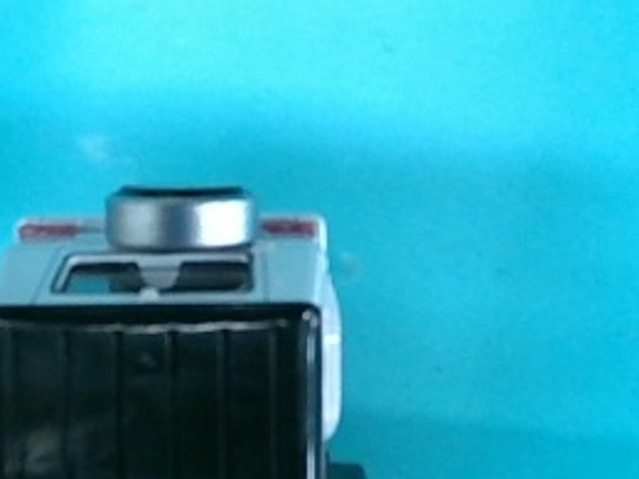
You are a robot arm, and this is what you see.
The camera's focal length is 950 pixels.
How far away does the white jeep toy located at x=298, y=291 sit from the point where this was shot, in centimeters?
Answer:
11.9 cm.
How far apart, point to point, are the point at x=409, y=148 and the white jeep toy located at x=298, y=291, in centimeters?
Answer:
I get 14.3 cm.
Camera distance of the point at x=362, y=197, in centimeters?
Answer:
25.8 cm from the camera.
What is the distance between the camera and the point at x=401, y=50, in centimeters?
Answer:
24.9 cm.
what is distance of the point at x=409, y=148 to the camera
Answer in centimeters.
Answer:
I'd say 25.6 cm.
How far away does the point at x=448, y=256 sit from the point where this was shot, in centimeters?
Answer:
I'd say 26.5 cm.
